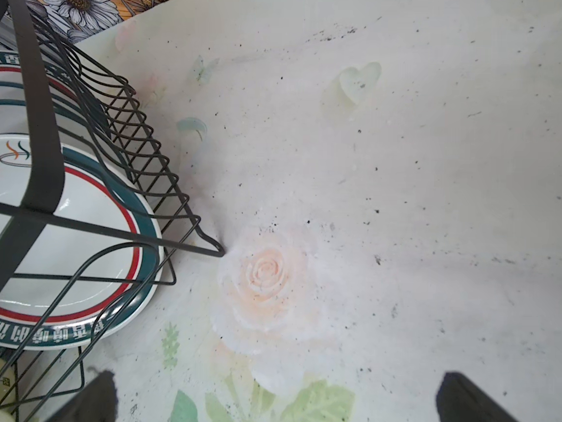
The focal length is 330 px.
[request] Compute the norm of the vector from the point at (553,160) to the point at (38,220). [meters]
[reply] approximately 0.264 m
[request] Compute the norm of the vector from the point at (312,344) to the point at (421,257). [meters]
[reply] approximately 0.088 m
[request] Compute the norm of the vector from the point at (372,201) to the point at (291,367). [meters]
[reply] approximately 0.119 m
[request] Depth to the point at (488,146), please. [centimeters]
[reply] approximately 19.5 cm
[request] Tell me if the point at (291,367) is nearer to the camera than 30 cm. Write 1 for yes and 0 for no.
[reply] 1
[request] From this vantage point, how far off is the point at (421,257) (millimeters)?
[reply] approximately 201 mm
